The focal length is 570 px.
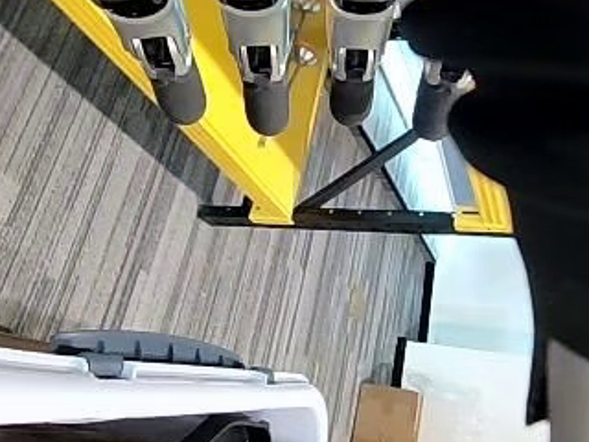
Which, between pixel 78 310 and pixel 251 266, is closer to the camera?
pixel 78 310

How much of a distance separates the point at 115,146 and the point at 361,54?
71.6 cm

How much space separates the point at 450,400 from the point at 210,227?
1.010 metres

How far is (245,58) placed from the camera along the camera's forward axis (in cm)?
16.6

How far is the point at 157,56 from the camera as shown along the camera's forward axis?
15.1cm

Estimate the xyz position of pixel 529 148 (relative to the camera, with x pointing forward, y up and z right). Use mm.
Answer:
(57, 7, 23)

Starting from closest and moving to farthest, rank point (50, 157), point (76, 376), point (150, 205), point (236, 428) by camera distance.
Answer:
point (76, 376) → point (236, 428) → point (50, 157) → point (150, 205)

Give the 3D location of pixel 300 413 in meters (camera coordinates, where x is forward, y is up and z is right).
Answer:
(0.445, -0.152, 0.006)

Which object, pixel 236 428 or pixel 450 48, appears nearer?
pixel 450 48

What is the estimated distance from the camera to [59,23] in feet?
2.431

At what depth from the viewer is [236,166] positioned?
0.797 meters

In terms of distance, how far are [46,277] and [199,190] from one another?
0.325 meters

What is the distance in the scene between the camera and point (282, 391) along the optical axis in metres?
0.412

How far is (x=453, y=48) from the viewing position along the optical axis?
61 mm

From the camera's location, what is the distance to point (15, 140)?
692 mm

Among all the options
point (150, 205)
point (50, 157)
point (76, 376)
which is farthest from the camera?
point (150, 205)

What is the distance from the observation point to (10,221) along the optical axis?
0.685 m

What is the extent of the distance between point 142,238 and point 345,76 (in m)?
0.744

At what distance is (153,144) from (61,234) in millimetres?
214

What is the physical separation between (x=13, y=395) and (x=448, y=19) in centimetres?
20.7

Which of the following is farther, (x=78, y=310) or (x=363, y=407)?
(x=363, y=407)

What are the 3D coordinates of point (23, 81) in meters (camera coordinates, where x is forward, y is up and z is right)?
(0.699, 0.164, -0.322)

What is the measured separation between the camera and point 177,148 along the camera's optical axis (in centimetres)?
94.1
